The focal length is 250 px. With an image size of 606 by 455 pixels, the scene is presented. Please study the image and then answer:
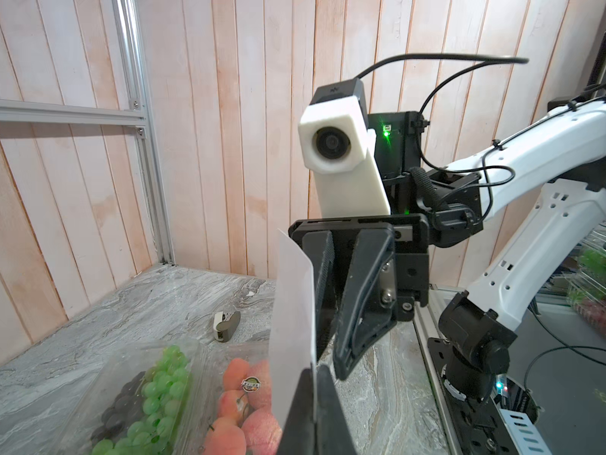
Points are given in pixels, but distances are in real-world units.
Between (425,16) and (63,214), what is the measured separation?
82.8 centimetres

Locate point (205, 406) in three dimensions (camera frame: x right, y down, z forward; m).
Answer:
(-0.123, 0.214, 0.327)

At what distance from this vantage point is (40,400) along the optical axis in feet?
1.261

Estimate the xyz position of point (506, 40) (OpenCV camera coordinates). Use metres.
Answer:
(0.409, -0.351, 0.496)

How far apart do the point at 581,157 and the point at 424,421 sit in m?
0.375

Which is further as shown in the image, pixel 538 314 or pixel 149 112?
pixel 149 112

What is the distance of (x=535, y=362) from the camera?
0.444 meters

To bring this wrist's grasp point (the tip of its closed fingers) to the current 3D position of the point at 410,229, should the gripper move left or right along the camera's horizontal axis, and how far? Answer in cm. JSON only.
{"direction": "right", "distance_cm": 6.8}

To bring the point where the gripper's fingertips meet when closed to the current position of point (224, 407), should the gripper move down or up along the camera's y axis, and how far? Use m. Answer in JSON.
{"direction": "down", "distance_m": 0.165}

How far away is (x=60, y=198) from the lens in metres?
0.534

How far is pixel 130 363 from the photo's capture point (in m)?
0.438

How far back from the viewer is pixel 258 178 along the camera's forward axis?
689 millimetres

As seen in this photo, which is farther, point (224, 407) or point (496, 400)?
point (496, 400)

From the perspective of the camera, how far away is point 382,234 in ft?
0.527

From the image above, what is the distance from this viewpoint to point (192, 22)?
0.617 m

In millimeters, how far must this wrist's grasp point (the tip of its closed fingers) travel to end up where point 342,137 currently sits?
113

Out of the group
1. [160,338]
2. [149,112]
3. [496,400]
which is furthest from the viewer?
[149,112]

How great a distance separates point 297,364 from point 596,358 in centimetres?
68.6

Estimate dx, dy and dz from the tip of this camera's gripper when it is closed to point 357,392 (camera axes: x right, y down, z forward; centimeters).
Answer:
(8.2, 19.1, 29.9)

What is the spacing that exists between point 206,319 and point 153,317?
0.361 feet

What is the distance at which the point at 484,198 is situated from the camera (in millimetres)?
265

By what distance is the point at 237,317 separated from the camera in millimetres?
525

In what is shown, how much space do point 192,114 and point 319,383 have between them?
0.737 metres

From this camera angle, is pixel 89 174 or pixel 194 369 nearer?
pixel 194 369

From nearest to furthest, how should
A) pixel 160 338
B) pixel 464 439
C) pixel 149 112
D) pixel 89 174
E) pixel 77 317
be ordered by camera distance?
pixel 464 439 → pixel 160 338 → pixel 77 317 → pixel 89 174 → pixel 149 112

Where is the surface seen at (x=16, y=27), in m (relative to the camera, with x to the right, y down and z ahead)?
(-0.475, -0.312, 0.454)

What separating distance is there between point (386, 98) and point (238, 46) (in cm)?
36.2
